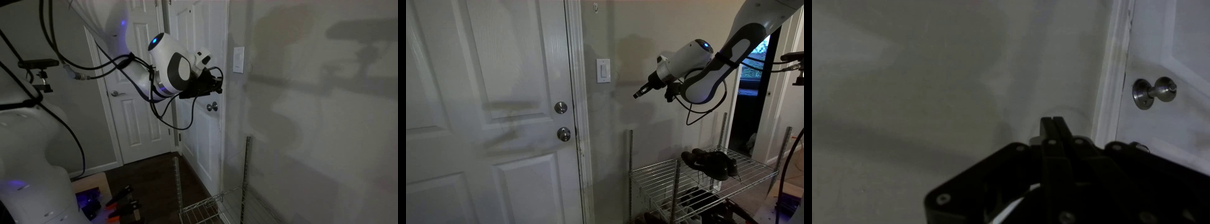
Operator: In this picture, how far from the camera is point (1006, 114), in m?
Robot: Roughly 0.343 m.
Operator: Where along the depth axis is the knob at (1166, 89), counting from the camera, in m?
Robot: That's 0.456 m.
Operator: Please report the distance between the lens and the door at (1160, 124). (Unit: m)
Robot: Approximately 0.524 m.
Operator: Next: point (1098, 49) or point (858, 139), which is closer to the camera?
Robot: Looks like point (858, 139).
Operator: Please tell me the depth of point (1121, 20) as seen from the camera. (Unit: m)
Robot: 0.485 m, roughly.
